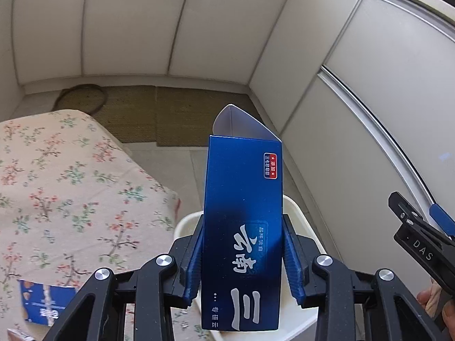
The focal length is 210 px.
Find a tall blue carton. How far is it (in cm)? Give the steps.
Location: (242, 201)
Edges: (204, 216), (281, 220)
Size in pixels = √((281 − 204)² + (220 − 216)²) = 77 px
True size ≈ 3.7 cm
Depth = focal length × true size / size in pixels = 210 × 3.7 / 77 = 10.1 cm
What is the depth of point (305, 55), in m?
0.64
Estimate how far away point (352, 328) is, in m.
0.04
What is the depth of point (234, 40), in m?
0.80
